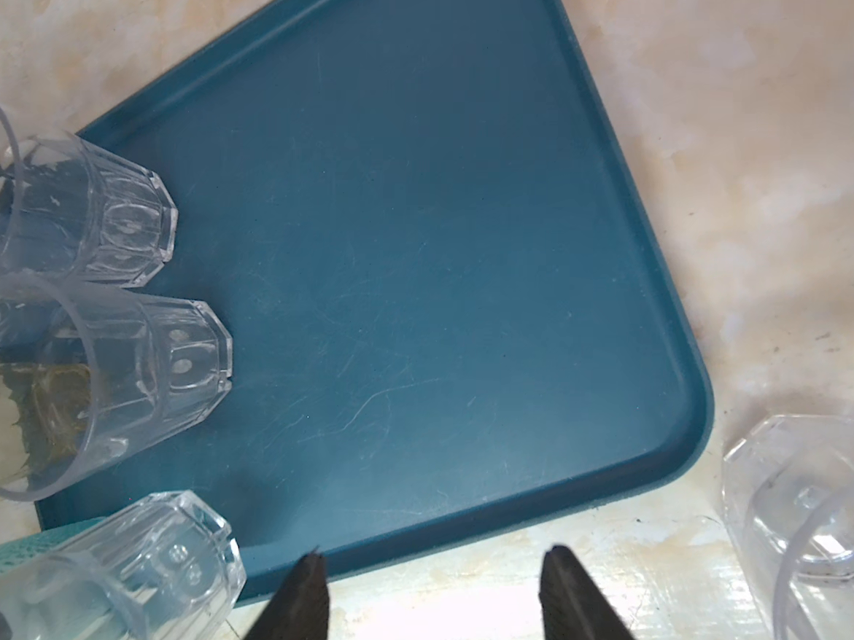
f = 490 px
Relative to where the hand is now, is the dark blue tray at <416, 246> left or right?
Left
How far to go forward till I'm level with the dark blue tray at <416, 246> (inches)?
6.8 in
